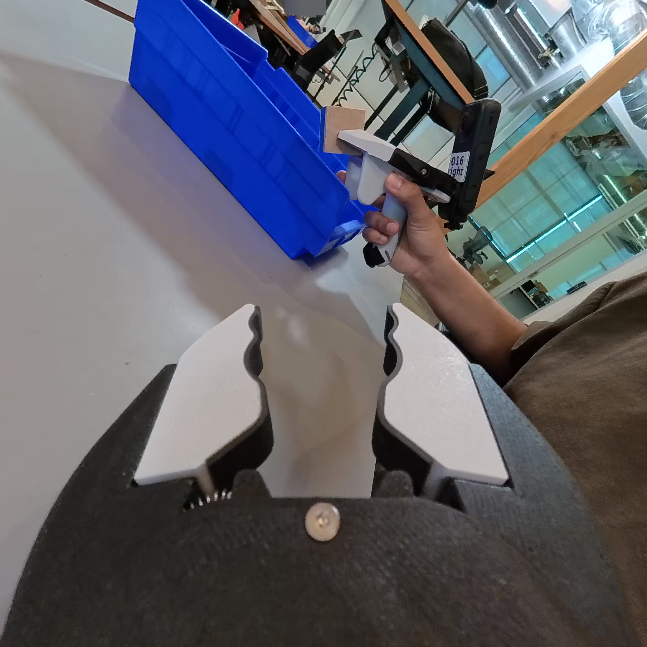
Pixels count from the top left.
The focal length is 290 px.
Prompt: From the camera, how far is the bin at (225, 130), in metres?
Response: 0.298 metres

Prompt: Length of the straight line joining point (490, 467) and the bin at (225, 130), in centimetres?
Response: 35.6 centimetres

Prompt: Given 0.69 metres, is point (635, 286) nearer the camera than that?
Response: yes

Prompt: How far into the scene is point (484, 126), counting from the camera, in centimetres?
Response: 30.1 centimetres

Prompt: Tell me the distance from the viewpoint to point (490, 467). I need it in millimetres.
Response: 62 millimetres

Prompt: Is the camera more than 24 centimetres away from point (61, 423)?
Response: no

